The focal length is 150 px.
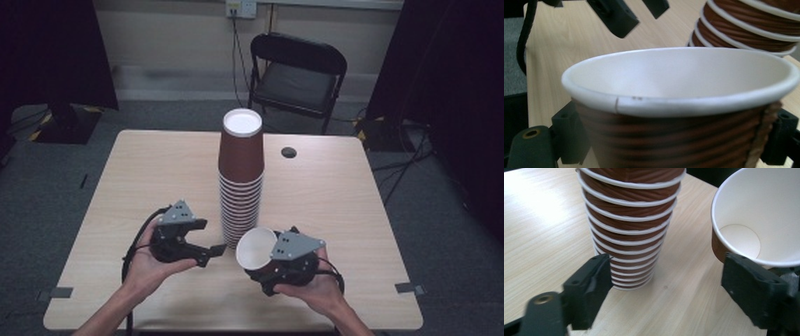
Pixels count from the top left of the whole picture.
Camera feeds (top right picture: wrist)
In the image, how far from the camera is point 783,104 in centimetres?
29.6

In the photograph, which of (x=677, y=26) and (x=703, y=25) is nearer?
(x=703, y=25)

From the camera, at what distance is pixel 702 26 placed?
139mm

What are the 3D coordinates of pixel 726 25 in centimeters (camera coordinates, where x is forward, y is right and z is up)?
(11.7, 5.8, 4.5)

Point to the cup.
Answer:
(678,115)

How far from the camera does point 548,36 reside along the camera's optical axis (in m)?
0.30

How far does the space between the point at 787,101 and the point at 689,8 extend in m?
0.39

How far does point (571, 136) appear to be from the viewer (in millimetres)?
69

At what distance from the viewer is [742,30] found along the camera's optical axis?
111 millimetres

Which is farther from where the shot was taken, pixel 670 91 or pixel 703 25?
pixel 703 25

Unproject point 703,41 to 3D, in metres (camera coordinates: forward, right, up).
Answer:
(0.137, 0.047, 0.038)

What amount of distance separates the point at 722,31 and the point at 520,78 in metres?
1.25

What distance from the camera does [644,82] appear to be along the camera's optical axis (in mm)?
100

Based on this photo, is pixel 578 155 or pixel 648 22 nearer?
pixel 578 155

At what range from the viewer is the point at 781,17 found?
0.316 ft

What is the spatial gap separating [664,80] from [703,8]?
9.1 centimetres

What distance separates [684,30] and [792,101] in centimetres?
28.6

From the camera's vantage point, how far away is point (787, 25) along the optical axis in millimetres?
100
